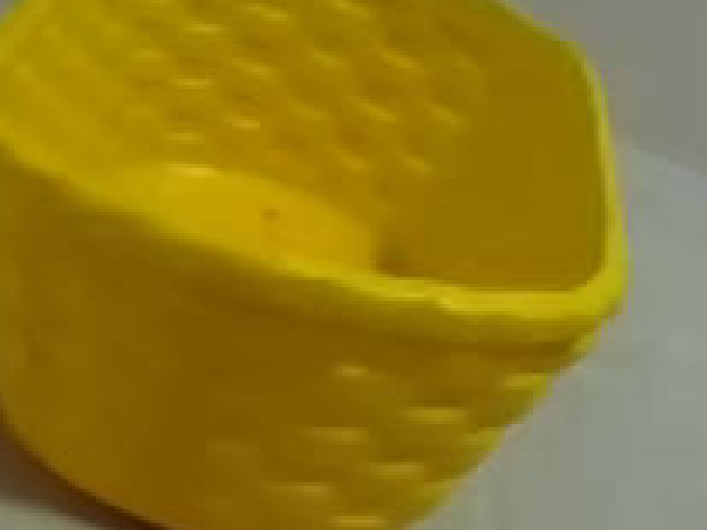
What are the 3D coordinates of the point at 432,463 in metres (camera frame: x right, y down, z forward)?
(0.022, 0.055, 0.365)

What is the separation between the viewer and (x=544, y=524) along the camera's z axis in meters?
0.437

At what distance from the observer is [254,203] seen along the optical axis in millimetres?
533

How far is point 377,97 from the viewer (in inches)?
20.72

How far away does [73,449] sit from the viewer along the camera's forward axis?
36.6cm

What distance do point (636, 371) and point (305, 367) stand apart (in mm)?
240

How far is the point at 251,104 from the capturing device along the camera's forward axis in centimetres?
53.0

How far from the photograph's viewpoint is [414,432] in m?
0.351

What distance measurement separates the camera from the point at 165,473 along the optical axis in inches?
14.21

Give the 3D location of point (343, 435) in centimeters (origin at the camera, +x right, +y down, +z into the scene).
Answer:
(-0.3, 4.5, 34.8)

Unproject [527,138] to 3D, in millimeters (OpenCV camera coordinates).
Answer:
(63, -46, 478)

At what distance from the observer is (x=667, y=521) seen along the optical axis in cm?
45.7

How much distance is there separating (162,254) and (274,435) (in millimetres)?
63

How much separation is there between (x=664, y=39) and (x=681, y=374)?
20.7cm

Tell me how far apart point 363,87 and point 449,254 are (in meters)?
0.078

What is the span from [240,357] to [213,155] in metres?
0.220

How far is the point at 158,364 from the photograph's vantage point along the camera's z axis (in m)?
0.335

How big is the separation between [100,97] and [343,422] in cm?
20.2
